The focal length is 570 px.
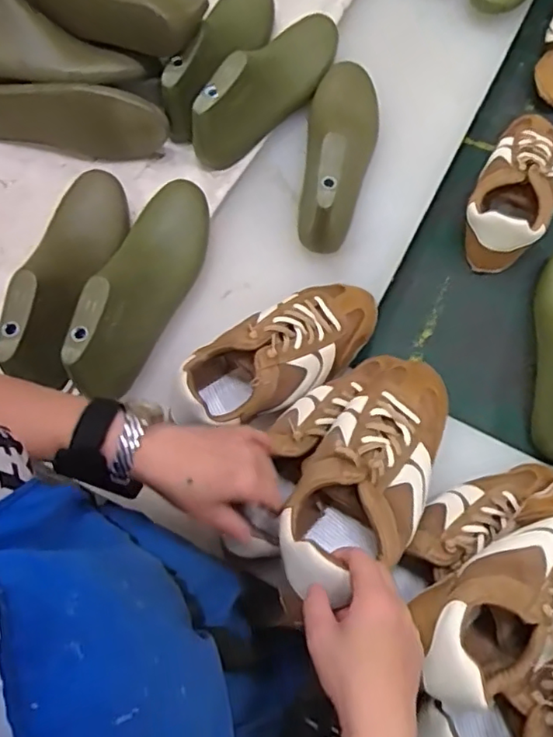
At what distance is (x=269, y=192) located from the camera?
2.334 feet

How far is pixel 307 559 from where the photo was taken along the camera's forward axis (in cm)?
43.5

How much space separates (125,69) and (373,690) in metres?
0.70

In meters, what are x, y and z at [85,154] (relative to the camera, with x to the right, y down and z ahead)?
(-0.245, -0.274, 0.733)

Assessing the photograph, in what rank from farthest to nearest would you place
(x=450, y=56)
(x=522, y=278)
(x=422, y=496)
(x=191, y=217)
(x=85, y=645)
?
(x=450, y=56), (x=522, y=278), (x=191, y=217), (x=422, y=496), (x=85, y=645)

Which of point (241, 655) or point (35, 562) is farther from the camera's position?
point (241, 655)

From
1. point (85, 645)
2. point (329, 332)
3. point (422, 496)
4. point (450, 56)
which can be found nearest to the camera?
point (85, 645)

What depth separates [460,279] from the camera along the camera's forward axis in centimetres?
73.9

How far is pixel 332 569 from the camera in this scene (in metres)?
0.42

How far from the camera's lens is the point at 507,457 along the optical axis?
2.016ft

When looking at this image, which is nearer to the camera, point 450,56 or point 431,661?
point 431,661

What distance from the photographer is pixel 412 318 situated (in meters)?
0.72

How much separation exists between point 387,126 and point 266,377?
0.43 meters

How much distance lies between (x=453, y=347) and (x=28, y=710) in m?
0.61

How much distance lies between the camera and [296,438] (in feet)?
1.77

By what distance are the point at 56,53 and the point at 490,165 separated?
56.1cm

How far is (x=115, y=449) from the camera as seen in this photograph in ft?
1.36

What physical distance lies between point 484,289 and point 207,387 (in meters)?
0.38

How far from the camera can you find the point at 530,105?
33.31 inches

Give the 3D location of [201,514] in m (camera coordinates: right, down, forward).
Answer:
(-0.057, 0.112, 0.443)

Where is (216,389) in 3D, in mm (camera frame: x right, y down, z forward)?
(-65, 23, 627)

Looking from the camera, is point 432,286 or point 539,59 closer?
point 432,286
